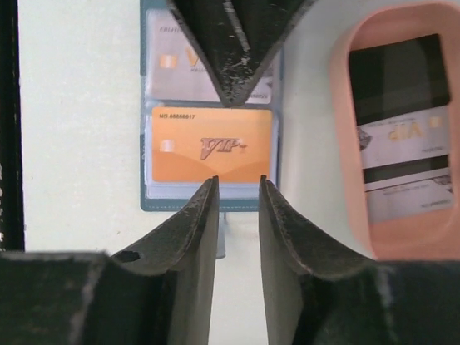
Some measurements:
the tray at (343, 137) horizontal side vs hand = Right
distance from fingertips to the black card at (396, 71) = 182 mm
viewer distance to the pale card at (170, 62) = 251 mm
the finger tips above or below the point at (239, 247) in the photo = Above
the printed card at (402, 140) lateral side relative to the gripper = Right
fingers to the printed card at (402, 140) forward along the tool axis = 96 mm
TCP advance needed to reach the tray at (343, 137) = 84 mm
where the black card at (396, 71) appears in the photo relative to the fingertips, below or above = Above
